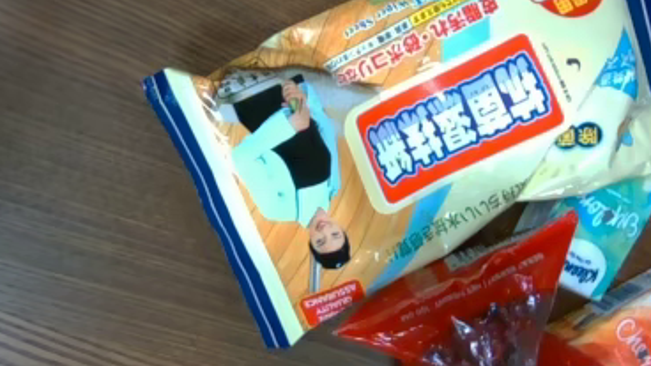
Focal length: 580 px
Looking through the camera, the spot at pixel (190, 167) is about 0.24 m away.
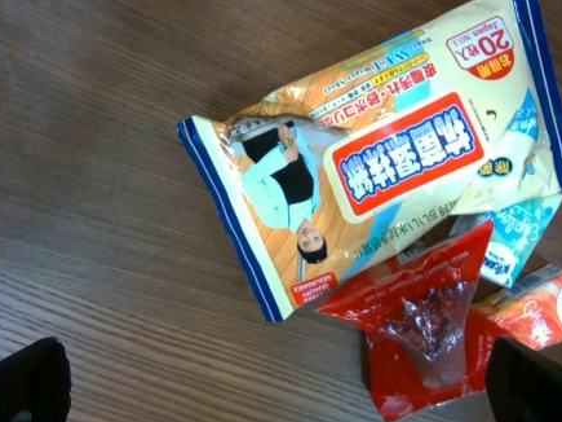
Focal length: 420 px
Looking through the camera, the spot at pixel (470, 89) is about 0.24 m away.
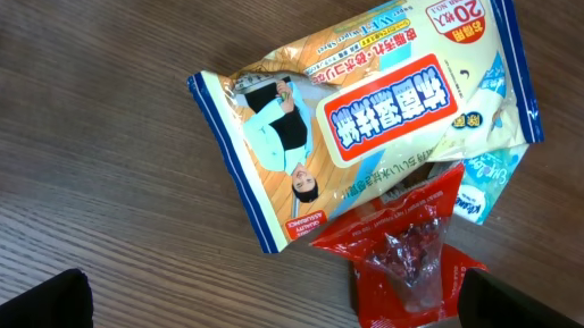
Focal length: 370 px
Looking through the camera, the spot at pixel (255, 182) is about 0.24 m away.
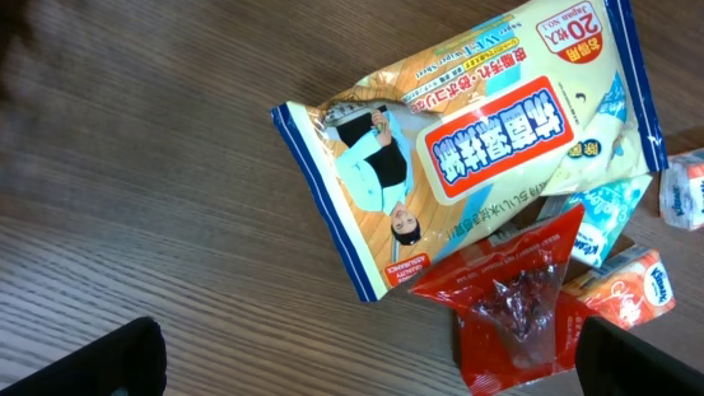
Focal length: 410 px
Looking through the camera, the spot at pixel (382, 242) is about 0.25 m away.
